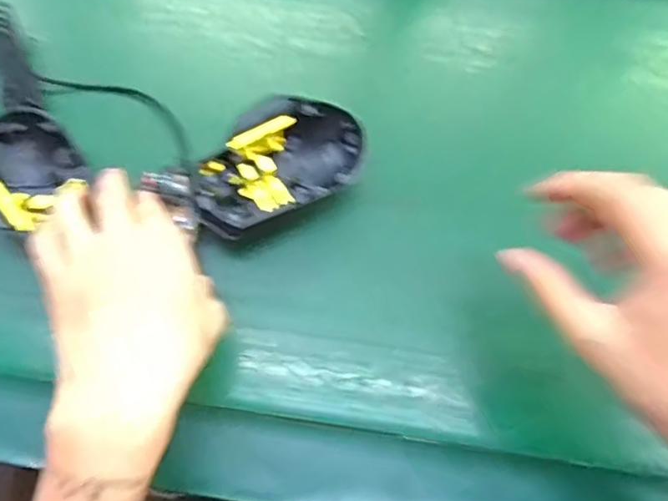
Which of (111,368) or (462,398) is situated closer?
(111,368)

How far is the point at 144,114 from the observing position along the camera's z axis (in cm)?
42.3

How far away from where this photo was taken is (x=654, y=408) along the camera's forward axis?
0.28 meters

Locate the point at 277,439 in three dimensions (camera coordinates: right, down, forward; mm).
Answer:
(-35, 112, 357)

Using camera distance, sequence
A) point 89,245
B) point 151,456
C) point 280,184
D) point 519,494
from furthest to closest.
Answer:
point 280,184, point 519,494, point 89,245, point 151,456

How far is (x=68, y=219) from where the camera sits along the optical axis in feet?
1.05

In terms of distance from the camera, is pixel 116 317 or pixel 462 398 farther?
pixel 462 398

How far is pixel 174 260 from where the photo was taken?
305 millimetres

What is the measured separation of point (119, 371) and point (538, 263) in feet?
0.69

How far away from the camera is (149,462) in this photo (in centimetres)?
25.8

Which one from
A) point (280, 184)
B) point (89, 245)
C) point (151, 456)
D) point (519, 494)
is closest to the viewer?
point (151, 456)

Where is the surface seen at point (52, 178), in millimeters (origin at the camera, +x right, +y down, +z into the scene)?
(-189, -48, 386)

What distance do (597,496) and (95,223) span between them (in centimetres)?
32.3

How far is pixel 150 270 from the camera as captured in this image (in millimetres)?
298

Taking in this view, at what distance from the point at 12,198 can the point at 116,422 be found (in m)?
0.19

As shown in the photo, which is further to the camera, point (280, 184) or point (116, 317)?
point (280, 184)

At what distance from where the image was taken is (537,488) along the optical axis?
369 mm

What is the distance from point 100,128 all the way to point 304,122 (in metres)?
0.14

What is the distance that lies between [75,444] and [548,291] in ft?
0.76

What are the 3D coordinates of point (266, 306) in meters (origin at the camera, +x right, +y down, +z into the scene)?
(-0.045, 0.037, 0.391)

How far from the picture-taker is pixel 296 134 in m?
0.42

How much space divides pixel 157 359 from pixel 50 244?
0.312 ft

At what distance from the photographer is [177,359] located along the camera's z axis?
0.28 meters
